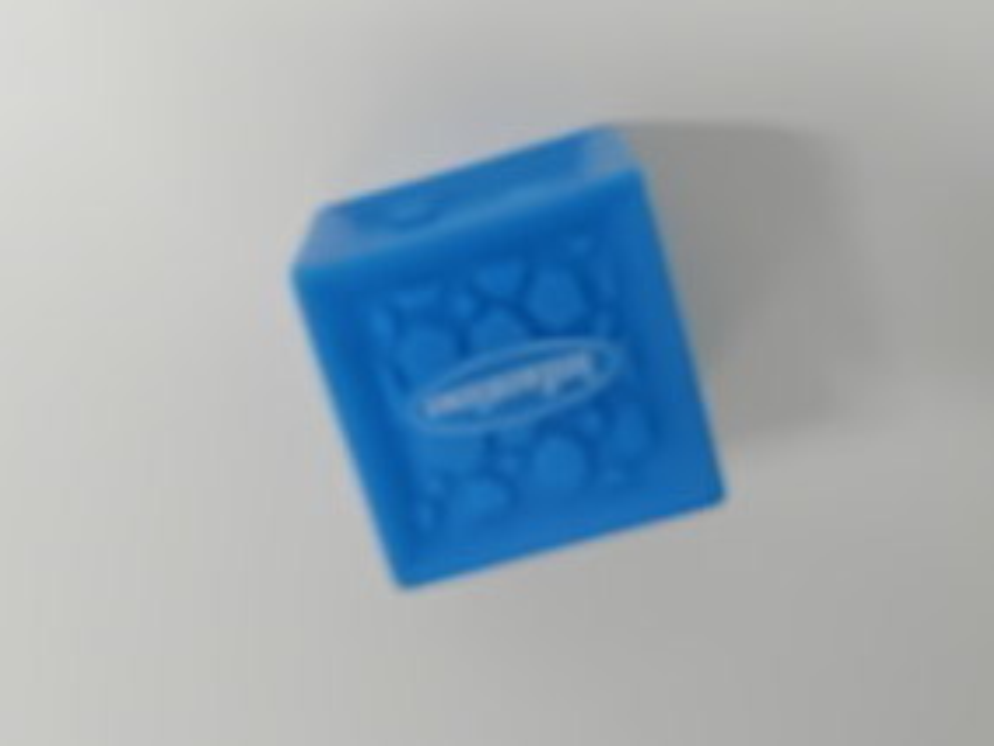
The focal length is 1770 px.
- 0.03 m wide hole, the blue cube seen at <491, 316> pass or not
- Nope
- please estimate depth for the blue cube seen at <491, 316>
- 26.2 cm
